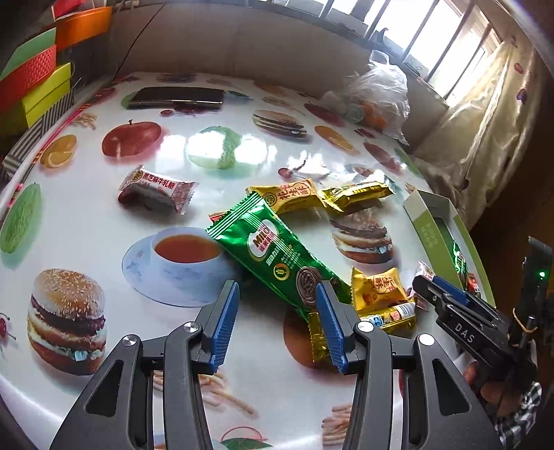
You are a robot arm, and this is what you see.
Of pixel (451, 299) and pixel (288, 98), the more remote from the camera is pixel (288, 98).
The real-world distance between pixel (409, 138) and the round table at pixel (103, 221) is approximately 87.7 cm.
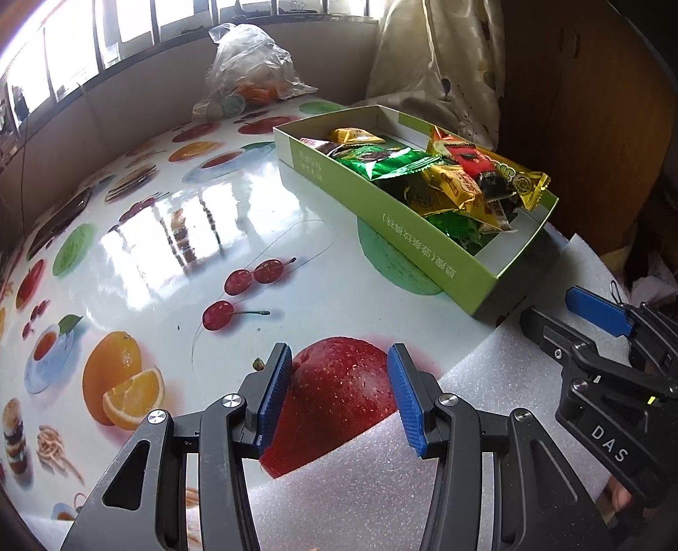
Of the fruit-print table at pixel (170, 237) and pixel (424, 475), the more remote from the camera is the fruit-print table at pixel (170, 237).
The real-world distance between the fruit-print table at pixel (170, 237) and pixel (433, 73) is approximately 70.0 cm.
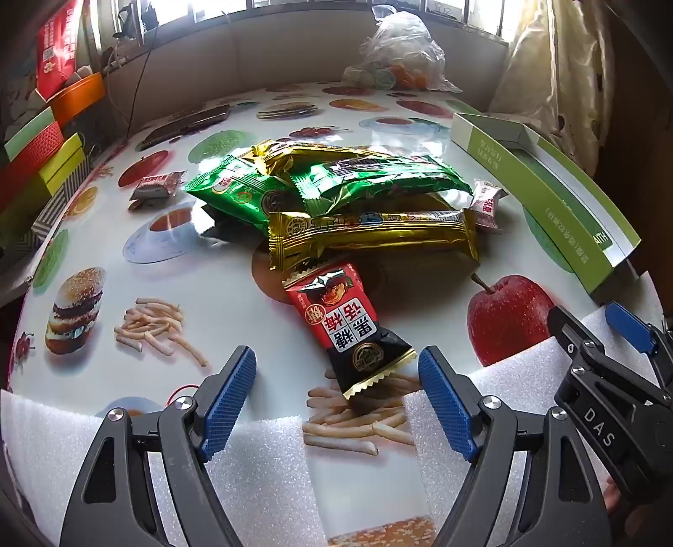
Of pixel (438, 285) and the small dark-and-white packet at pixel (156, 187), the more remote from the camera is the small dark-and-white packet at pixel (156, 187).
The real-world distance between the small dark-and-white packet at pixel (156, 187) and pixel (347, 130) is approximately 21.8 cm.
